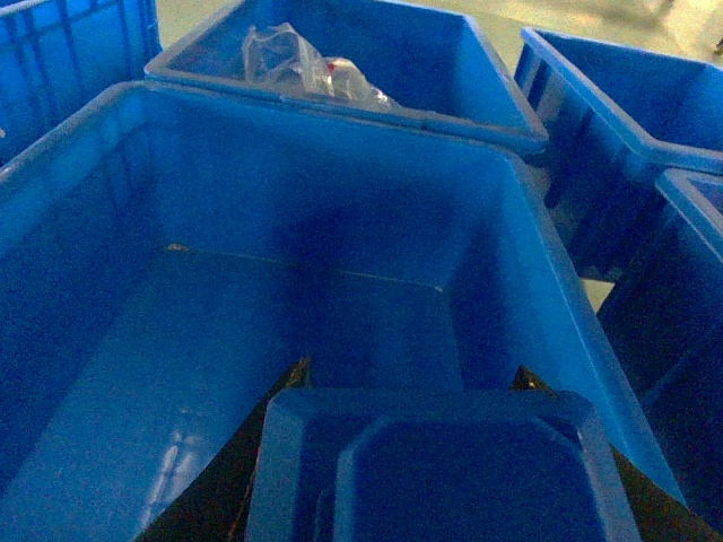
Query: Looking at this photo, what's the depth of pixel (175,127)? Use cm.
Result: Around 37.1 cm
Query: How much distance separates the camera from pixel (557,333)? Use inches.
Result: Around 9.8 in
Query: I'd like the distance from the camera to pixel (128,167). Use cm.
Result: Around 35.3 cm
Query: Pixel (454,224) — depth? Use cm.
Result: Around 41.3 cm
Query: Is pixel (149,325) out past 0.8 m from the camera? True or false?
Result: False
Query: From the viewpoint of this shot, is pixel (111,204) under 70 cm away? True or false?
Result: True
